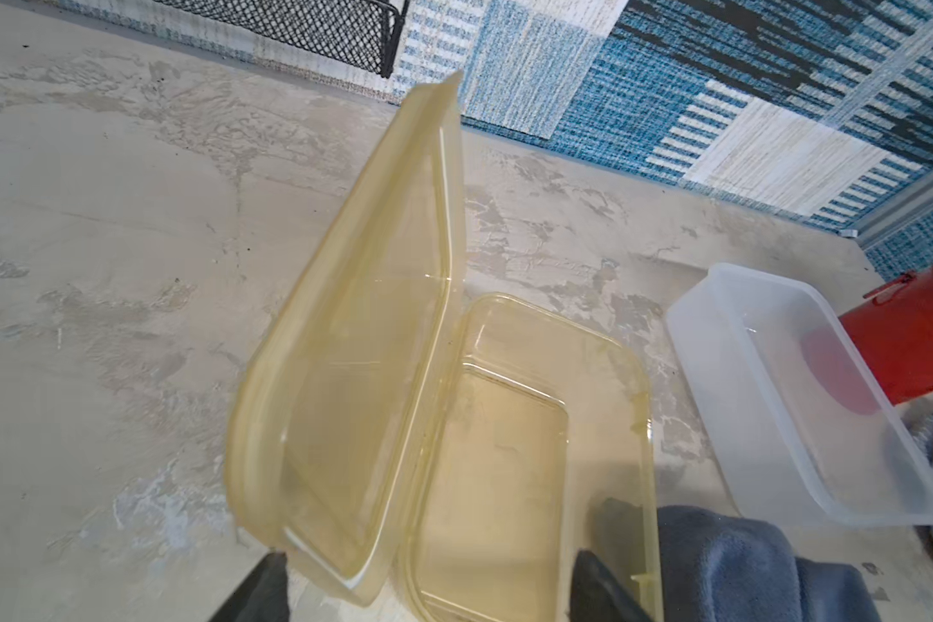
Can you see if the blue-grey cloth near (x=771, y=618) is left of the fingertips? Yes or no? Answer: no
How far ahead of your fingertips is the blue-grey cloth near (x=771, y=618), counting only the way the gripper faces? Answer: 5.6 centimeters
